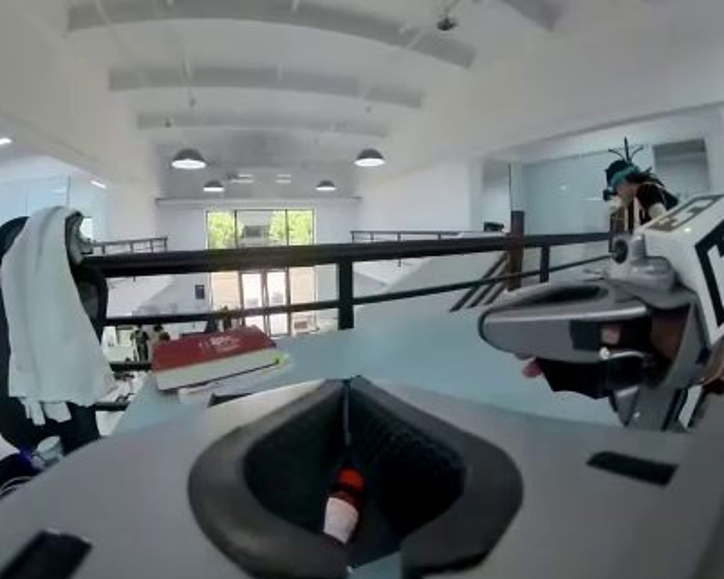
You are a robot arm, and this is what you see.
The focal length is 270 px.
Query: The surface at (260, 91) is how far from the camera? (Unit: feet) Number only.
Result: 12.9
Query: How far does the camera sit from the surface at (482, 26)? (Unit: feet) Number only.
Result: 8.4
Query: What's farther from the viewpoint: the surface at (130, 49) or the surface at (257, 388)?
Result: surface at (130, 49)
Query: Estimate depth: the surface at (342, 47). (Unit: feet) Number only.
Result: 10.4
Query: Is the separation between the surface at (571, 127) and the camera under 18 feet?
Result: yes
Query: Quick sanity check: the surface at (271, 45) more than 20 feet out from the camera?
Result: no
